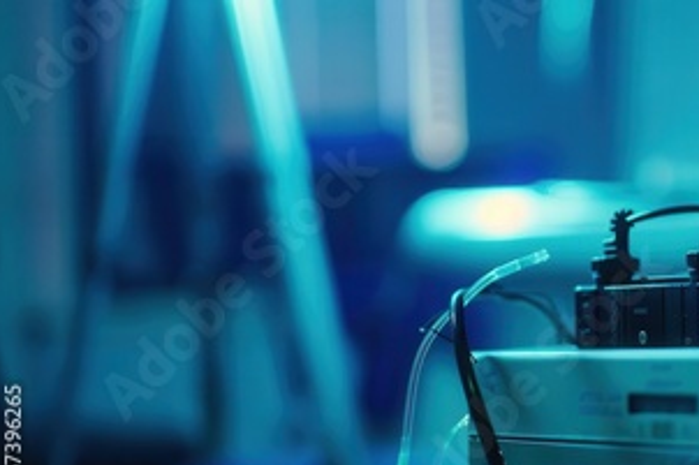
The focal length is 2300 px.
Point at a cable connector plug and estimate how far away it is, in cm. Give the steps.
Location: (616, 253)
Endpoints: (612, 283), (626, 209)
Size in pixels = √((626 − 612)² + (283 − 209)²) = 75 px
Actual size ≈ 4.8 cm
Depth = focal length × actual size ÷ size in pixels = 2300 × 4.8 ÷ 75 = 147.2 cm
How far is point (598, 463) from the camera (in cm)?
136.2
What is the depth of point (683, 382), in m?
1.306
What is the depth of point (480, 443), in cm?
145.0
